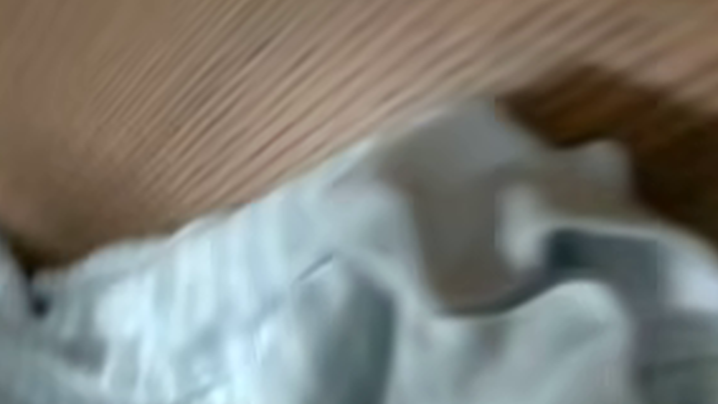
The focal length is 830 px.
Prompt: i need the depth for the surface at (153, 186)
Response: 19.9 centimetres

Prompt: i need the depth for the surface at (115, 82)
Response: 20.1 centimetres

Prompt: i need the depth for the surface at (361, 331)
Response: 14.4 centimetres

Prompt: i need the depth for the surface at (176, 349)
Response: 18.6 centimetres

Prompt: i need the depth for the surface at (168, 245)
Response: 18.8 centimetres

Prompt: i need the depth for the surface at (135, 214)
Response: 20.6 centimetres

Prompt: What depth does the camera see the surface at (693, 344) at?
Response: 11.0 centimetres

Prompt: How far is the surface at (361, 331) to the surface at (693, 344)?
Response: 5.5 centimetres

